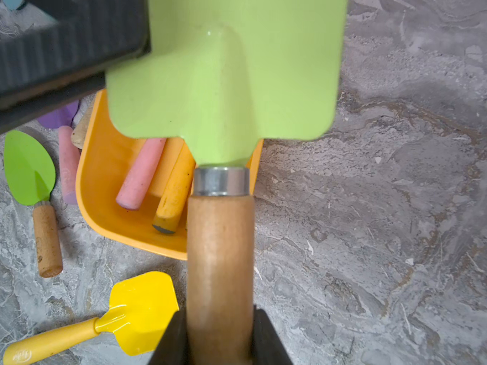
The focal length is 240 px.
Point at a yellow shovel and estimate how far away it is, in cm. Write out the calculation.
Position in the image: (143, 302)
Endpoints: (3, 360), (176, 302)
Size in pixels = √((176 − 3)² + (360 − 302)²) = 182 px
True size ≈ 19.7 cm
Distance from the camera = focal length × true size / size in pixels = 240 × 19.7 / 182 = 26.0 cm
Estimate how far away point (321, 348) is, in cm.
21.5
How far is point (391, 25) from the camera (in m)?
0.24
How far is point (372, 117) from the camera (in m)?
0.23
